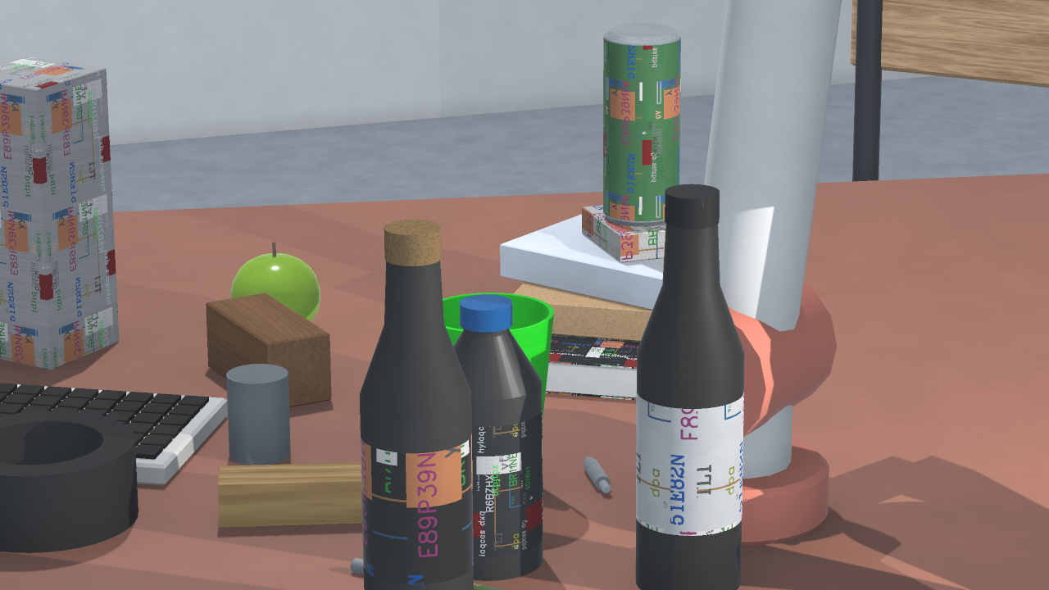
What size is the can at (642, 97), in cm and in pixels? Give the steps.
True size ≈ 14.0 cm
Edge pixels: (642, 23), (642, 226)
Apparent size = 226 - 23 = 203 px
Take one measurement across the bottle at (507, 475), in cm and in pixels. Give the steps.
True size ≈ 16.3 cm
Edge pixels: (491, 295), (516, 577)
Apparent size = √((516 - 491)² + (577 - 295)²) = 283 px
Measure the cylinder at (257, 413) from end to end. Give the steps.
True size ≈ 6.4 cm
Edge pixels: (256, 364), (260, 463)
Apparent size = √((260 - 256)² + (463 - 364)²) = 99 px
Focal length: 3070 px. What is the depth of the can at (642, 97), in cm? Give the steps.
Distance from the camera = focal length × true size / apparent size = 3070 × 14.0 / 203 = 211.7 cm
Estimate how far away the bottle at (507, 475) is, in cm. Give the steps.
Distance from the camera = focal length × true size / apparent size = 3070 × 16.3 / 283 = 176.8 cm
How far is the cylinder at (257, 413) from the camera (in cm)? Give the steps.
Distance from the camera = focal length × true size / apparent size = 3070 × 6.4 / 99 = 198.5 cm
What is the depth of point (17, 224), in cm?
209.6
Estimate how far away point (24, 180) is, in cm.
208.2
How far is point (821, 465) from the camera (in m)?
1.831
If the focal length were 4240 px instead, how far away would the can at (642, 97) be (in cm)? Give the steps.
Distance from the camera = focal length × true size / apparent size = 4240 × 14.0 / 203 = 292.4 cm
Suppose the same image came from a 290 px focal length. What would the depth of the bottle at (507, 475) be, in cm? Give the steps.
Distance from the camera = focal length × true size / apparent size = 290 × 16.3 / 283 = 16.7 cm
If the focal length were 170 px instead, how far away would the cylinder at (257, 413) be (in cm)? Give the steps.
Distance from the camera = focal length × true size / apparent size = 170 × 6.4 / 99 = 11.0 cm
